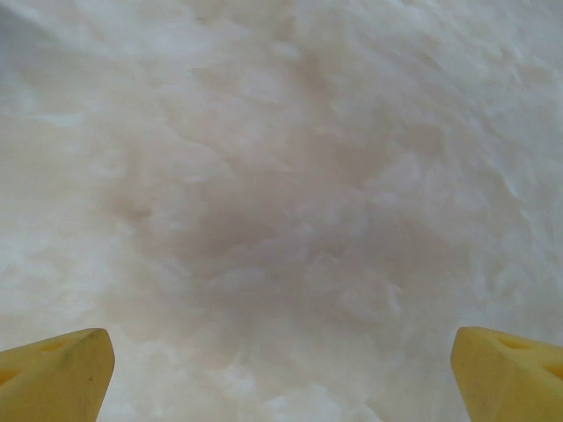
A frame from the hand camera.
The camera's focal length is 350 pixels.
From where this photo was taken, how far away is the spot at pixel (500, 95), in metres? 0.252 m or so.
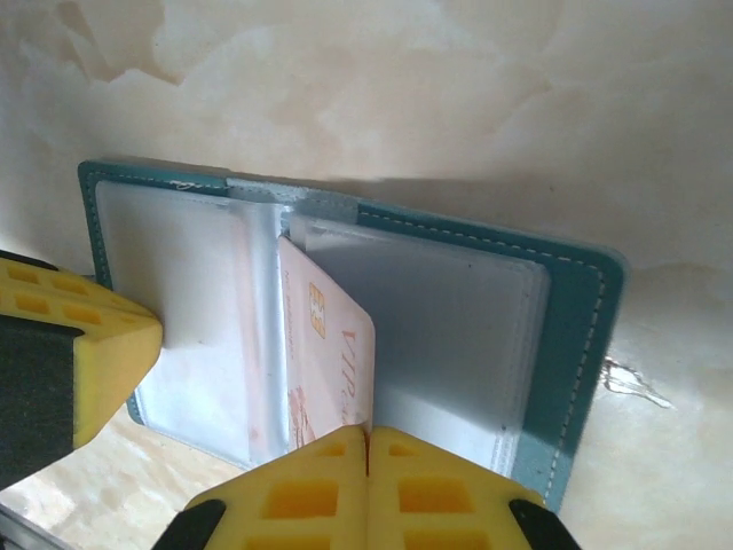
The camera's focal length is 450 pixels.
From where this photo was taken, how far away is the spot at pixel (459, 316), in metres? 0.108 m or so.
